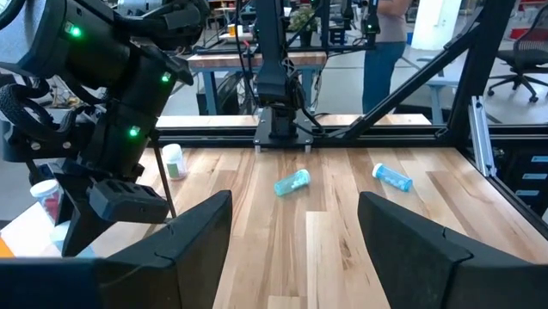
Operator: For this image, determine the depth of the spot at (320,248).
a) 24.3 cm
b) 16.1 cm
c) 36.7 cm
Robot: c) 36.7 cm
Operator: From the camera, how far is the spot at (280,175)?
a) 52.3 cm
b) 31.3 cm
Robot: a) 52.3 cm
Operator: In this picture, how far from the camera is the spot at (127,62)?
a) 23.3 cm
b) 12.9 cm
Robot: a) 23.3 cm
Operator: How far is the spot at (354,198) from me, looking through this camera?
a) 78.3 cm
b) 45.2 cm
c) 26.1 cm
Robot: b) 45.2 cm
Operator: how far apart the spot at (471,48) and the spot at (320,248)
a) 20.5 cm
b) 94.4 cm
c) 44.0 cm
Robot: c) 44.0 cm
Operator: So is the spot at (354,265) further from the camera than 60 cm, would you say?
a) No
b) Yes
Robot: a) No
